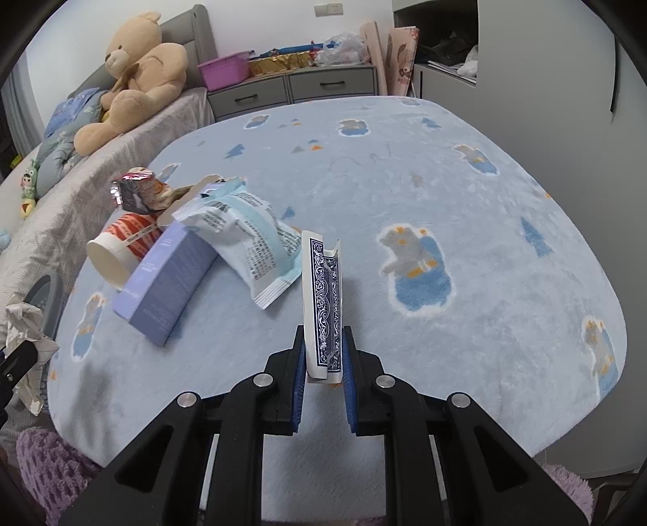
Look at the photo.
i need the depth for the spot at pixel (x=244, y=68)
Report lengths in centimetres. Estimated at 99.9 cm.
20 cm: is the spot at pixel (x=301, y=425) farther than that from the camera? no
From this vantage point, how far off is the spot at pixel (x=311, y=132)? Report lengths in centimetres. Depth: 36.6 cm.
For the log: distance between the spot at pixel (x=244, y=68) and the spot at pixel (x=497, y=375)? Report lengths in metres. Estimated: 1.598 m.
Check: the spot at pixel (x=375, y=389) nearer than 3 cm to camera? no
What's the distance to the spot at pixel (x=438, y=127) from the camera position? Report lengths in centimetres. The camera is 35.4 cm from the spot at pixel (x=438, y=127).
